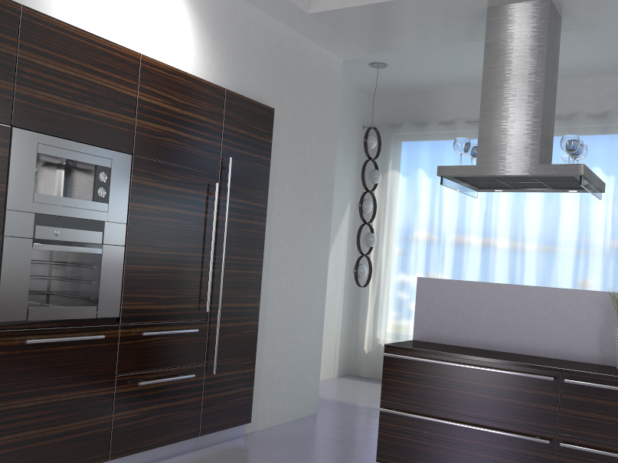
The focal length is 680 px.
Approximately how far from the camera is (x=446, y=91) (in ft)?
26.3

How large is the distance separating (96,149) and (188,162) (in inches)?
30.0

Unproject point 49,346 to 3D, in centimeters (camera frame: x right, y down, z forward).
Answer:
(-136, 60, 354)

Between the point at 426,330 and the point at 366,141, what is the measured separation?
288 centimetres

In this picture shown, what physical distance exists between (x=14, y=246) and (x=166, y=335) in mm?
1238

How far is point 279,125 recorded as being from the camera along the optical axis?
5.38 m

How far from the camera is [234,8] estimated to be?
4857 millimetres

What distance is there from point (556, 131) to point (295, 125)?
10.5ft

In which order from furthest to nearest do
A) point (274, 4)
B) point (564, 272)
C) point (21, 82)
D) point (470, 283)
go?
point (564, 272) → point (274, 4) → point (470, 283) → point (21, 82)

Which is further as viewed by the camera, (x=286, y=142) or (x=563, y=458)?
(x=286, y=142)

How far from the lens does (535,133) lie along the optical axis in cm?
452

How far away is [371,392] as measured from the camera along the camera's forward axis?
23.8 ft

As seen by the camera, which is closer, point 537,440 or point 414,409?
point 537,440

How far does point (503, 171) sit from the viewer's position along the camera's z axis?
15.1 ft

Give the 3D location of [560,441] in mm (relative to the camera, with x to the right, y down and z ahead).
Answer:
(1405, 1174, 3770)

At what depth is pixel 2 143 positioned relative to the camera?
3281mm

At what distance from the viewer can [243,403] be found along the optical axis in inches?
197

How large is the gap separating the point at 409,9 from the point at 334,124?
1.45 m

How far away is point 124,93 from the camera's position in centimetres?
393

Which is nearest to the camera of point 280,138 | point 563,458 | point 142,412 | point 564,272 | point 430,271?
point 563,458

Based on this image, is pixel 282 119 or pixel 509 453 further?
pixel 282 119

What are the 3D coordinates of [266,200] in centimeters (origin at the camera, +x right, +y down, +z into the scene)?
(-32, -23, 517)

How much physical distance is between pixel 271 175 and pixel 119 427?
224 centimetres
